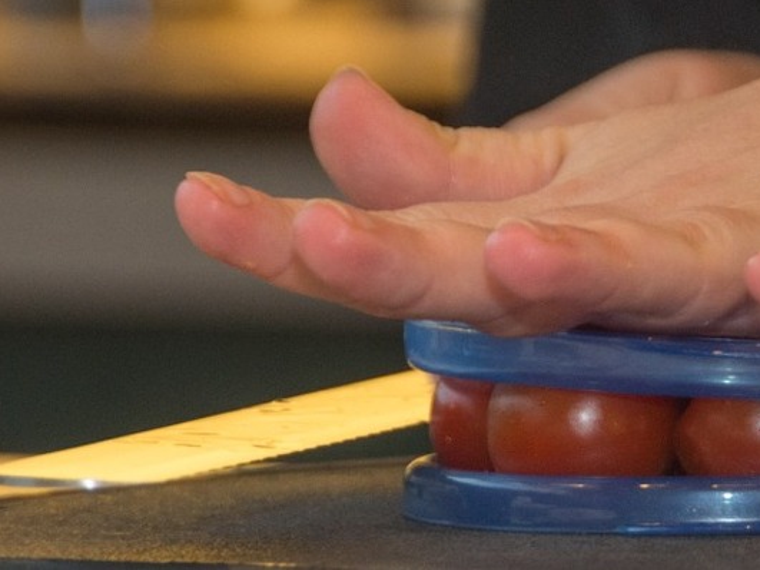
[request] From this vantage point, how far off is pixel (x=368, y=113)? Use millimeters. Format: JSON
[reply] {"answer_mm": 566}
[request] Estimate depth: the blue plastic lid seen at (x=742, y=367). Use millimeters. Format: JSON
[reply] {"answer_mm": 508}
[request] Quick one: depth of the lower blue plate? Use millimeters. Format: JSON
[reply] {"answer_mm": 503}
[request] Along the viewing direction, how far away is the red tomato seen at (x=578, y=431)? Use millimeters. Format: JSON
[reply] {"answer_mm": 518}
[request] How far does pixel (x=292, y=248) lie from the point of view of this shot? Use millimeters. Format: JSON
[reply] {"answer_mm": 482}
[request] So how far is the blue plastic lid seen at (x=742, y=367) from the lower blue plate seen at (x=724, y=503)? Use millimeters. Format: JSON
[reply] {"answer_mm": 24}
[request] Guess how far pixel (x=754, y=373) is from the lens. Use millimeters. Format: JSON
[reply] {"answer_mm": 508}
[request] Range to pixel (x=528, y=453)? Use millimeters. Format: JSON
[reply] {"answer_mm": 524}
